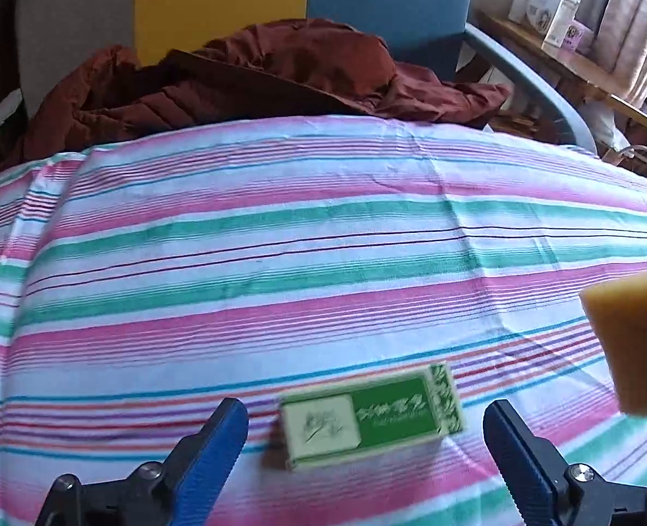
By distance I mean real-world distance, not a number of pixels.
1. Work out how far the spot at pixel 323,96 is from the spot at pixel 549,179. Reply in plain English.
A straight line from the spot at pixel 323,96 to the spot at pixel 549,179 would be 9.1 in long.
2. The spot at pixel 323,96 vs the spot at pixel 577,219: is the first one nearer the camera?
No
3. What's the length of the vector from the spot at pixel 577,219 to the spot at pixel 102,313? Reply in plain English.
distance from the spot at pixel 577,219 to the spot at pixel 102,313 is roughly 14.3 in
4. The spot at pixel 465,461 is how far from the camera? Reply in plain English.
Relative to the camera, the spot at pixel 465,461 sits at a depth of 5.0 in.
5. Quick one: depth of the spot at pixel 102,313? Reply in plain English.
The estimated depth of the spot at pixel 102,313 from the camera is 6.3 in.
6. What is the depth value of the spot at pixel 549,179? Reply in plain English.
The estimated depth of the spot at pixel 549,179 from the camera is 10.2 in.
